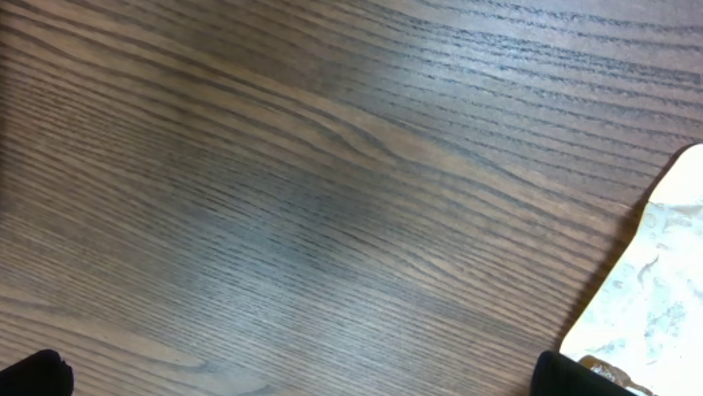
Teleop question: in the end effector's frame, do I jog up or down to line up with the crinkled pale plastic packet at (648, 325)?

down

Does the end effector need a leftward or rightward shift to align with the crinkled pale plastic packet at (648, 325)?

right

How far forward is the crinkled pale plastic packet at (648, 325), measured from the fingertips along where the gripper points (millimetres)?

82

